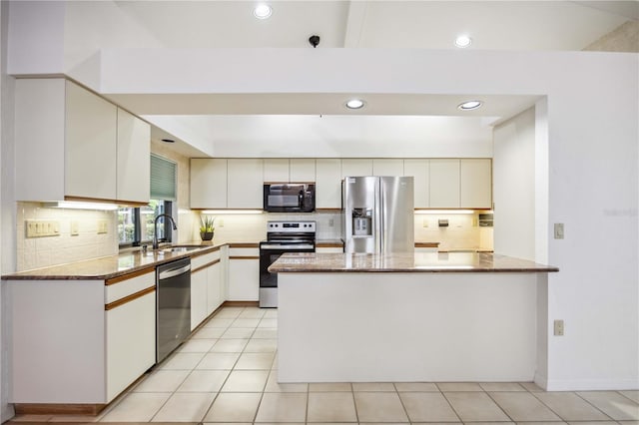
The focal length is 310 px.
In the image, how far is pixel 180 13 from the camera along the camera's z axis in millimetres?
2420

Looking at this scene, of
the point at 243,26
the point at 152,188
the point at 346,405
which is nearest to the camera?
the point at 346,405

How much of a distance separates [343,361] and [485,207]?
3.38 metres

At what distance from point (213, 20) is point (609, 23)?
10.3 ft

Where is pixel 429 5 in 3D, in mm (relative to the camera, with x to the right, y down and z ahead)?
(819, -1539, 2318)

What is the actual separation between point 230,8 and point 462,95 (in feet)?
6.04

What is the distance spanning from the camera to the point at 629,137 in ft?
7.36

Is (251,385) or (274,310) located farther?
(274,310)

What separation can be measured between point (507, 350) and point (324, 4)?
2931 mm

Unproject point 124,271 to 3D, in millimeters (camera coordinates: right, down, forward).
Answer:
(-1285, 391, 2055)

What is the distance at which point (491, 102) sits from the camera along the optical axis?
234 cm

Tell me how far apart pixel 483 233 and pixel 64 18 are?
5.28 metres

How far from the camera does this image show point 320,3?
2.32 m

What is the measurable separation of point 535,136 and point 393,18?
56.0 inches

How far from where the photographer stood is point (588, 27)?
2518 millimetres

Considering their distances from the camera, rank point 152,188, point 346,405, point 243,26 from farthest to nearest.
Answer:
point 152,188
point 243,26
point 346,405

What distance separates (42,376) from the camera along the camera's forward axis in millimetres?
1922

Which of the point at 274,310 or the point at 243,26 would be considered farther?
the point at 274,310

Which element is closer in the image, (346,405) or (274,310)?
(346,405)

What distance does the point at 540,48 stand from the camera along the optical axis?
282 centimetres

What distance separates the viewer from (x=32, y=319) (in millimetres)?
1914

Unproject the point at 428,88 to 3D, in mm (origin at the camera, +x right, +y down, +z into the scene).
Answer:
(766, -871, 2188)

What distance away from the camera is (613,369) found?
2.24 meters
